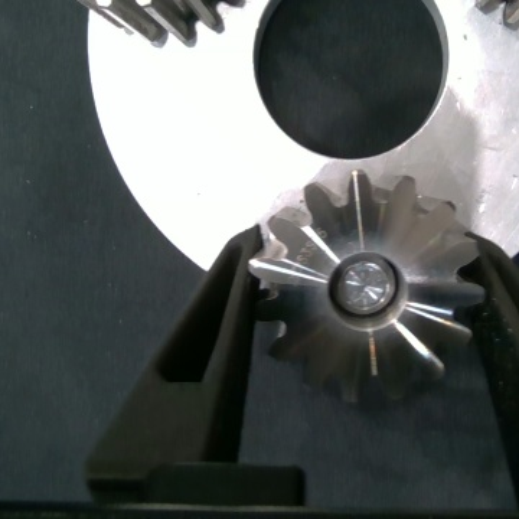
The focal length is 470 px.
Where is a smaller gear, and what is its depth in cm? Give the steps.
Position in the image: (359, 261)
Endpoints: (350, 181), (387, 394)
Apparent size = √((387 - 350)² + (394 - 181)²) = 216 px
Physical size ≈ 4.7 cm
Distance = focal length · physical size / apparent size = 470 · 4.7 / 216 = 10.2 cm
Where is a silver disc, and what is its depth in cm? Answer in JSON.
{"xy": [215, 167], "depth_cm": 12.4}
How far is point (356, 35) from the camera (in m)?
0.126
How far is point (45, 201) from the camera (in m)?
0.136
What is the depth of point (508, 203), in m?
0.125
